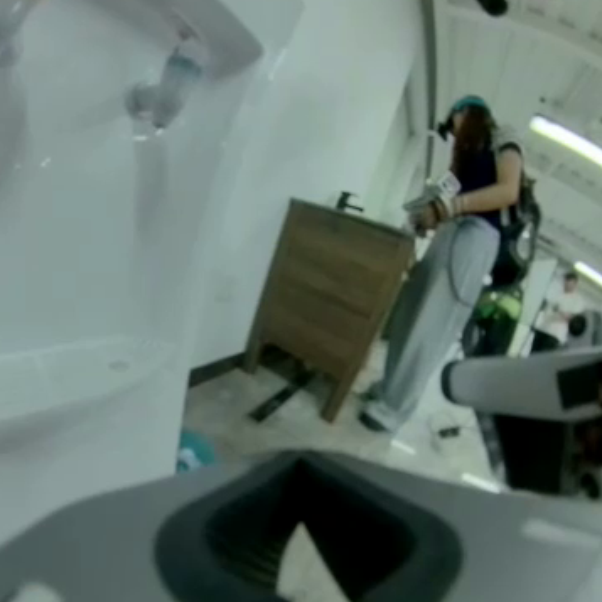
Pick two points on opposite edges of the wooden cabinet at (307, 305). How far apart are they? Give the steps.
True size ≈ 45.1 cm
Endpoints: (263, 290), (378, 329)
Size in pixels = sqrt((378 - 263)^2 + (329 - 290)^2) = 121 px
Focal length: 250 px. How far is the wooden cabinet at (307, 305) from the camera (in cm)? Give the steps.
Distance = focal length * true size / size in pixels = 250 * 45.1 / 121 = 93.2 cm
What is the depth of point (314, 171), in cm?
92.1
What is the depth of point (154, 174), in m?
0.173
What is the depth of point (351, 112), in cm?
93.6
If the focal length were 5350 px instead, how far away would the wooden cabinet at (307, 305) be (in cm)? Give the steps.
Distance = focal length * true size / size in pixels = 5350 * 45.1 / 121 = 1994.1 cm
